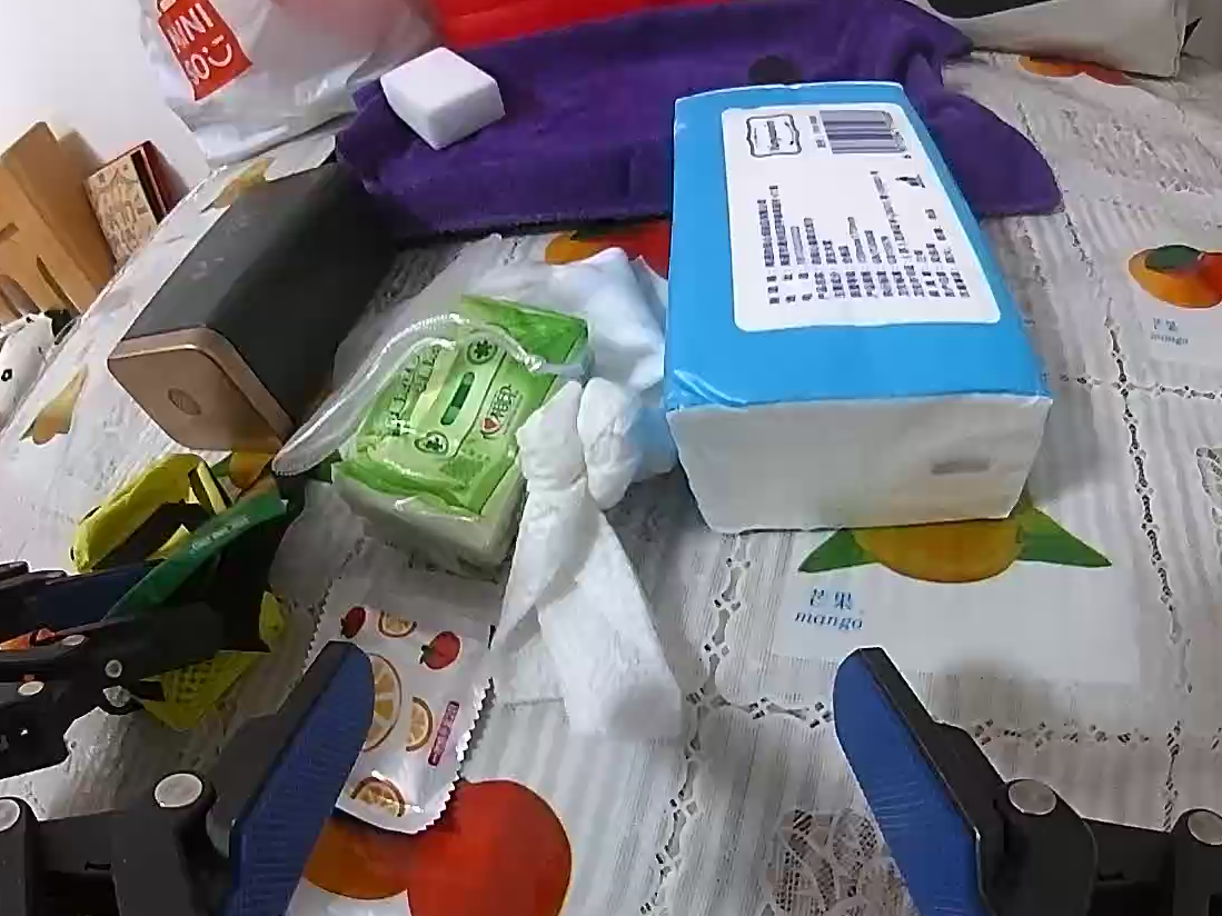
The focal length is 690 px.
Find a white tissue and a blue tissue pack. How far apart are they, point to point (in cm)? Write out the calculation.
White tissue: pixel (578, 639), depth: about 16.7 cm
Blue tissue pack: pixel (856, 374), depth: about 13.8 cm
Gap in the image plane: about 8.7 cm
Depth gap = 16.7 - 13.8 = 2.9 cm
Straight-line distance = sqrt(gap in the image plane^2 + depth gap^2) = sqrt(8.7^2 + 2.9^2) = 9.2 cm
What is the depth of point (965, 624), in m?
0.153
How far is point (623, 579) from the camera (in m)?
0.168
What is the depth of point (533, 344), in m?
0.190
